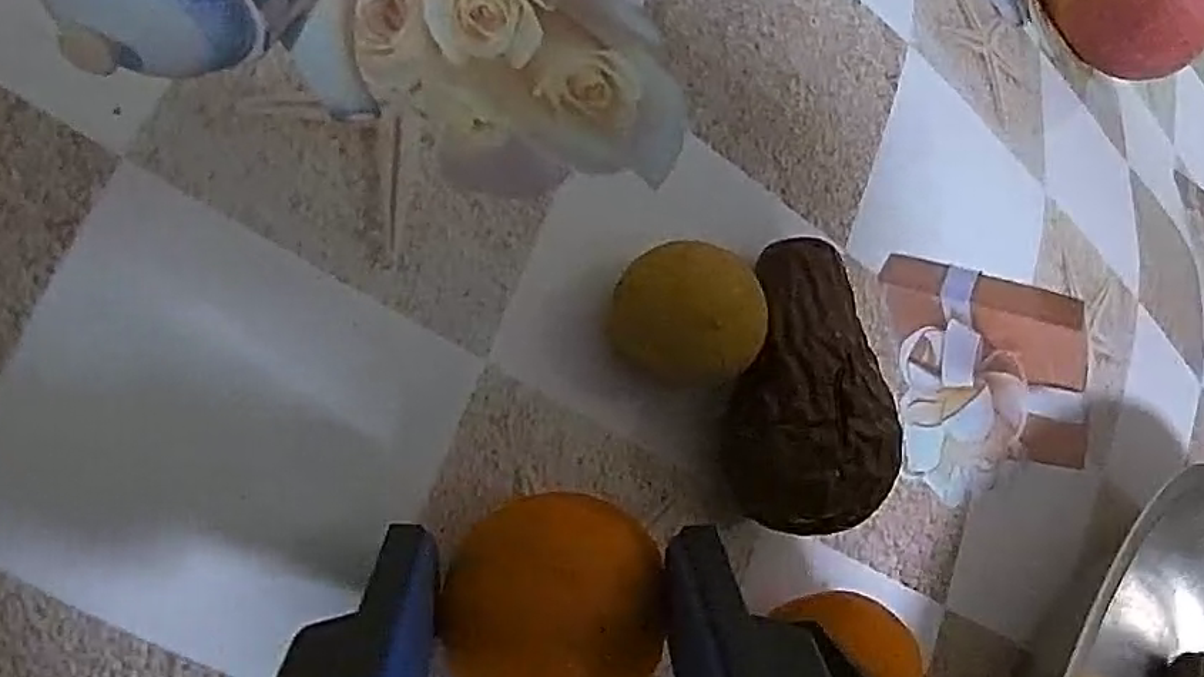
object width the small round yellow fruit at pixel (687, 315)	26 mm
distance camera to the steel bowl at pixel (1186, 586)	247 mm
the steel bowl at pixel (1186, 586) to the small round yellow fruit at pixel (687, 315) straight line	259 mm
